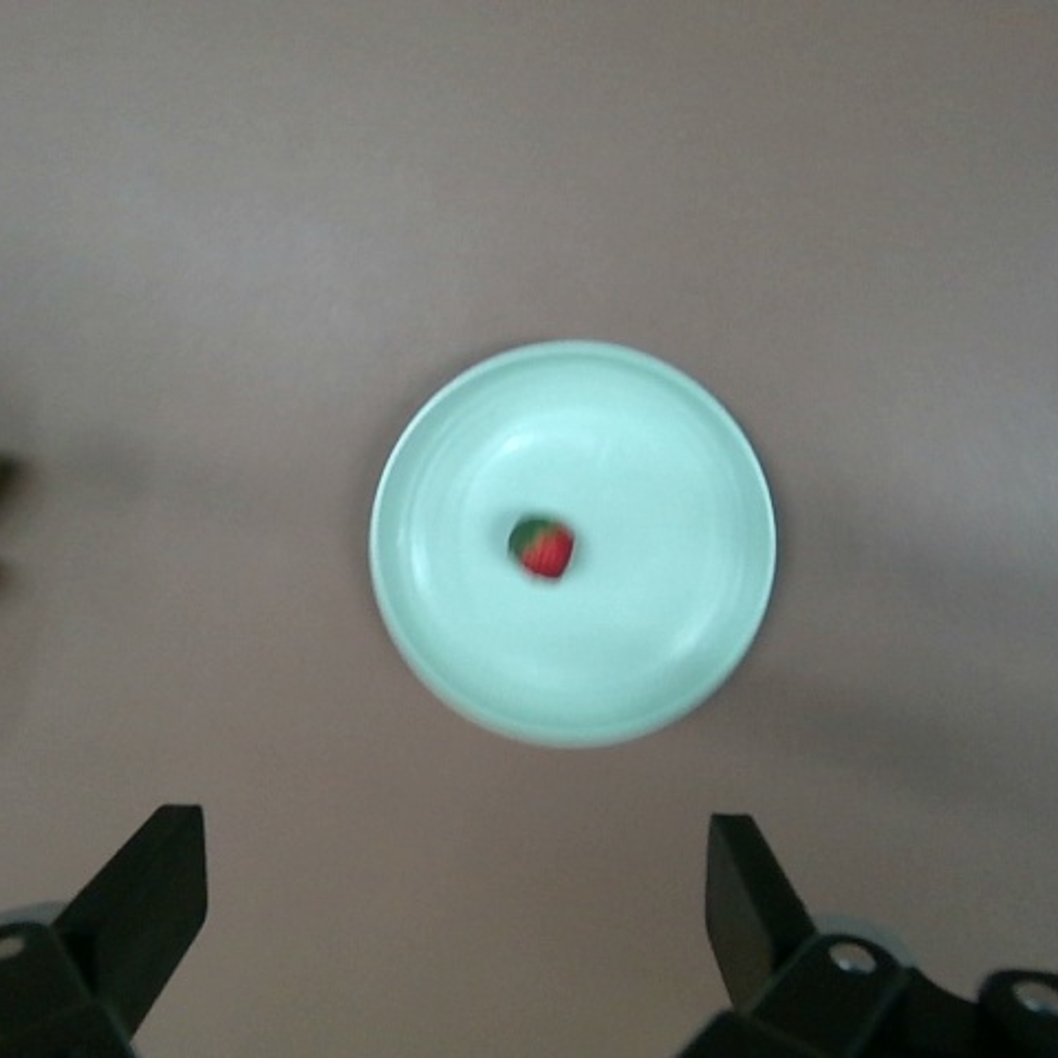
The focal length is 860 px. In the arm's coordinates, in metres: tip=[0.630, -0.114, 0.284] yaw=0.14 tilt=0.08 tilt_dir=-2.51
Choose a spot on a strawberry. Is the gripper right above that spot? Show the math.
Strawberry: at (541, 541)
Going straight down, the gripper lands at: (533, 588)
Error right in the image ≈ 0.005 m
Error up in the image ≈ 0.027 m
Image right, in the arm's axes = (cos(yaw), sin(yaw)) = (cos(0.14), sin(0.14)) = (0.990, 0.140)
Image up, in the arm's axes = (-sin(yaw), cos(yaw)) = (-0.140, 0.990)
Move = error right × image right + error up × image up = 0.005 × (0.990, 0.140) + 0.027 × (-0.140, 0.990) = (0.001, 0.027) m
Target = tip + move = (0.630, -0.114) + (0.001, 0.027) = (0.631, -0.087) m
Length of the move = √(0.001² + 0.027²) = 0.027 m
Lined up (within 0.02 m)? 0.027 ≥ 0.02, so no
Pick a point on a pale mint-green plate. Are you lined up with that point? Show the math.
Pale mint-green plate: at (589, 435)
Going straight down, the gripper lands at: (533, 588)
Error right in the image ≈ 0.029 m
Error up in the image ≈ 0.079 m
Image right, in the arm's axes = (cos(yaw), sin(yaw)) = (cos(0.14), sin(0.14)) = (0.990, 0.140)
Image up, in the arm's axes = (-sin(yaw), cos(yaw)) = (-0.140, 0.990)
Move = error right × image right + error up × image up = 0.029 × (0.990, 0.140) + 0.079 × (-0.140, 0.990) = (0.018, 0.082) m
Target = tip + move = (0.630, -0.114) + (0.018, 0.082) = (0.648, -0.032) m
Length of the move = √(0.018² + 0.082²) = 0.084 m
Lined up (within 0.02 m)? 0.084 ≥ 0.02, so no
